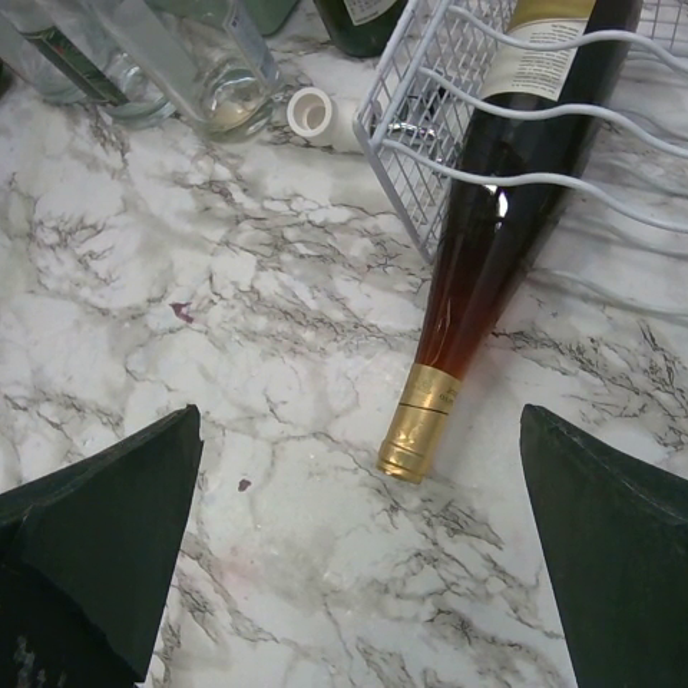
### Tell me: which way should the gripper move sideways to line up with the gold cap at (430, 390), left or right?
right

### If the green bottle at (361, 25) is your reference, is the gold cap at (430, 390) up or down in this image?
down

